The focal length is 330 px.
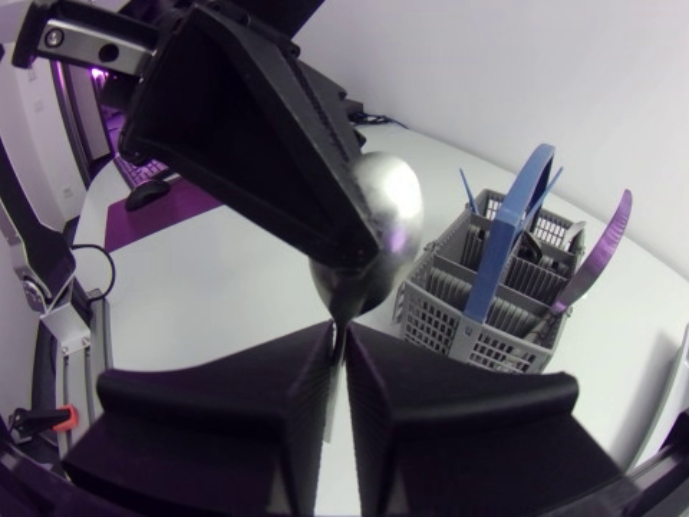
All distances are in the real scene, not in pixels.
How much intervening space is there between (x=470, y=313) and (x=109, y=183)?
1051 millimetres

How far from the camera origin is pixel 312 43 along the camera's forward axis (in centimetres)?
118.8

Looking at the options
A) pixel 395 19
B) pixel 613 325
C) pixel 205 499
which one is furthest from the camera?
pixel 395 19

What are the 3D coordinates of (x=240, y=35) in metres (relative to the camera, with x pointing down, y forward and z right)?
(-0.059, 0.068, -0.028)

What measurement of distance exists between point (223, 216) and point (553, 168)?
0.725 meters

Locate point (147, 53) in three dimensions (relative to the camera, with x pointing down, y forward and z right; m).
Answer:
(-0.061, 0.070, -0.060)

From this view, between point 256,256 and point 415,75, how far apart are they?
721mm

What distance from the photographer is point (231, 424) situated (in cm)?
4.1

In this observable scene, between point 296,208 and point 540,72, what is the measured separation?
2.411ft

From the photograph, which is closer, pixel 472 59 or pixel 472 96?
pixel 472 59

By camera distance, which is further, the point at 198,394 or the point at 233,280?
the point at 233,280

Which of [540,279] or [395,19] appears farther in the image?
[395,19]

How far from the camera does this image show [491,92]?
2.179ft

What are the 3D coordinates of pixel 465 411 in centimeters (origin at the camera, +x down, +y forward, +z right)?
(2.1, 4.0, 1.7)

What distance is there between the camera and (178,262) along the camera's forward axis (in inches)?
19.88

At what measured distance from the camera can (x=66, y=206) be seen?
199.7 cm

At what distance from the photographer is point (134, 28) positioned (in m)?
0.065

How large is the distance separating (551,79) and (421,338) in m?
0.620

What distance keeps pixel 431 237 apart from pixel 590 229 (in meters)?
0.351

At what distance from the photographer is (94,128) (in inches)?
121.67

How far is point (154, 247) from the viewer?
0.540 m

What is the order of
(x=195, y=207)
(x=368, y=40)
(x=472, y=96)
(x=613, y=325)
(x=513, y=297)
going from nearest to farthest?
(x=513, y=297), (x=613, y=325), (x=195, y=207), (x=472, y=96), (x=368, y=40)

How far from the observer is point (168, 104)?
78 mm
